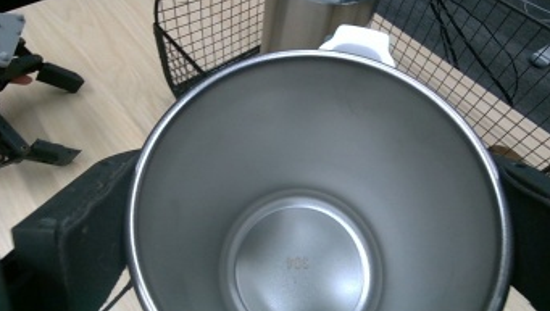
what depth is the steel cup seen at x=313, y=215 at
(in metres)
0.113 metres
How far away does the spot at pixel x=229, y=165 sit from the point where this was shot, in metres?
0.101 metres
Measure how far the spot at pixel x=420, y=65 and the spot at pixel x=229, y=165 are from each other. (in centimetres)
43.6 centimetres
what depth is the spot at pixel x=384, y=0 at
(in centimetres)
162.5 centimetres
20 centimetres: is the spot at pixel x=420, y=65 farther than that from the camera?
yes
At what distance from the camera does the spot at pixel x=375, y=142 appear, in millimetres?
98 millimetres
